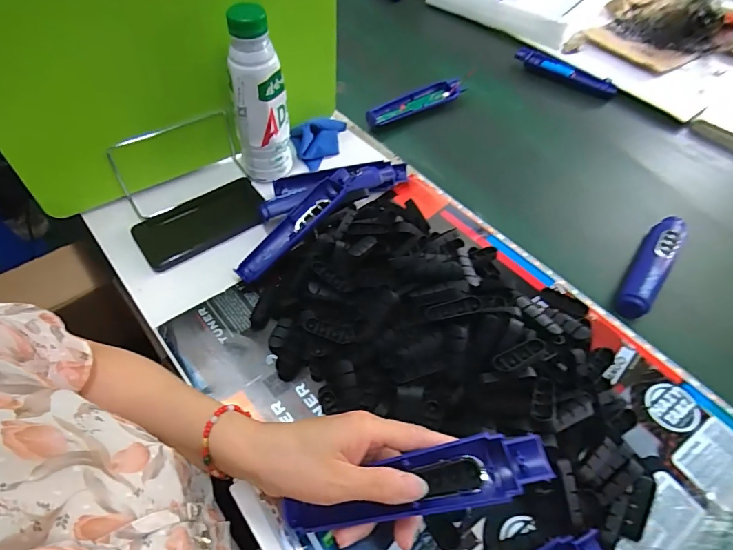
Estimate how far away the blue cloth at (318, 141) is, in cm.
60.1
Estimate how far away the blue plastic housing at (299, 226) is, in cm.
49.3
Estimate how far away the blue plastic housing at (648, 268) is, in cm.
50.3
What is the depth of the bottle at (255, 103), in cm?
49.8
